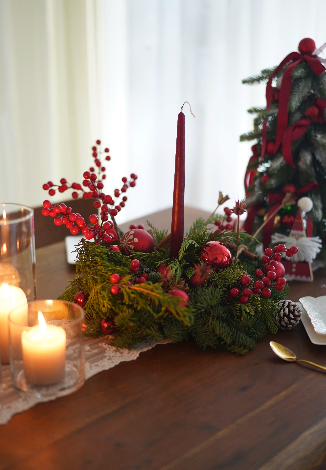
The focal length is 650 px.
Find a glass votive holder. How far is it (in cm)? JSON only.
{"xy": [47, 348], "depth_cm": 83.3}
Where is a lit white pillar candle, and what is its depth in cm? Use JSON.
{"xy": [44, 353], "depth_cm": 83.3}
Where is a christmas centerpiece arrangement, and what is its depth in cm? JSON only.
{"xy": [172, 270], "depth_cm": 96.7}
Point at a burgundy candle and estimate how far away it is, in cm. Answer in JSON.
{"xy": [178, 189], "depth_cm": 98.6}
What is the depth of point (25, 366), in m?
0.841
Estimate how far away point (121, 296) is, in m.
0.946
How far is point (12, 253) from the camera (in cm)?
87.4
